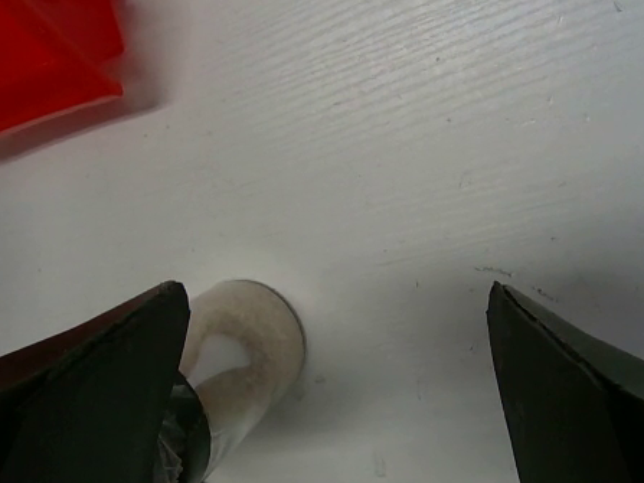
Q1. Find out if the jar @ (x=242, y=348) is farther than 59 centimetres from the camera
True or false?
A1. false

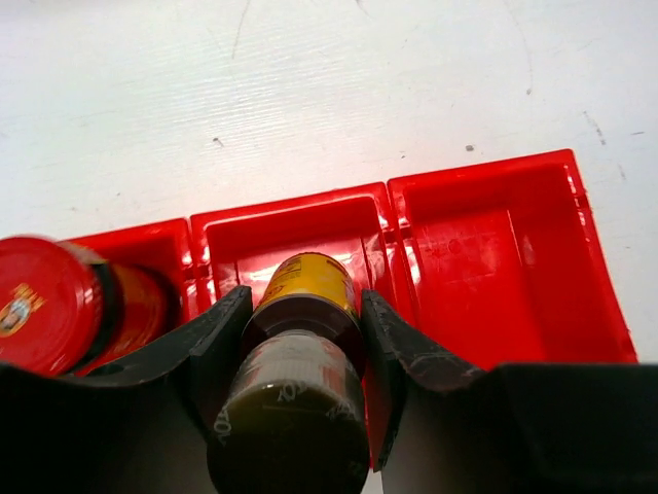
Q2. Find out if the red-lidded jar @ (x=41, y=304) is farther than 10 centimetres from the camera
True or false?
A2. true

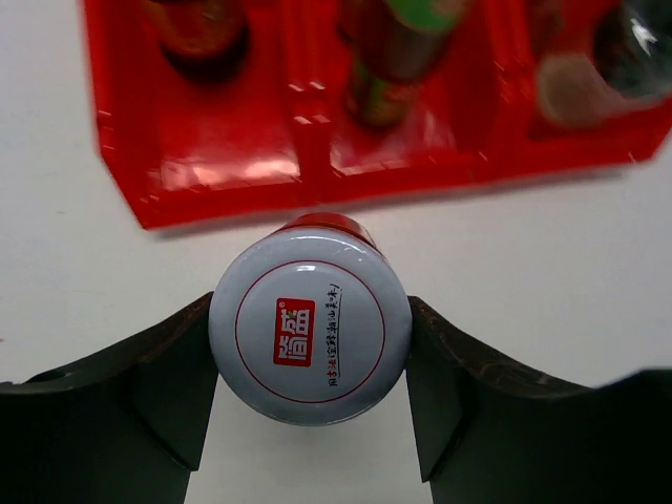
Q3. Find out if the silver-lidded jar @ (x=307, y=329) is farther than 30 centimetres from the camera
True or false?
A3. false

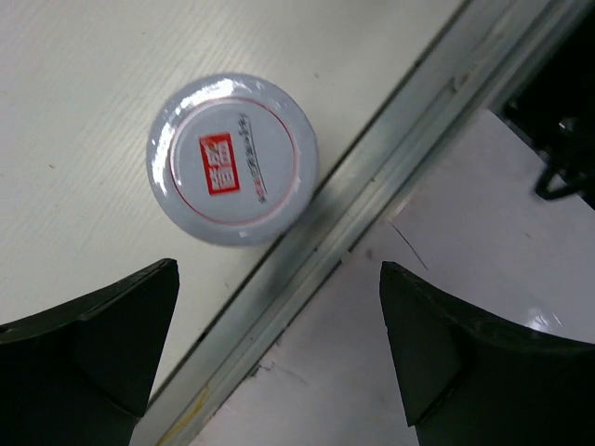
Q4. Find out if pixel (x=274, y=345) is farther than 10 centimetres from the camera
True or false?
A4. true

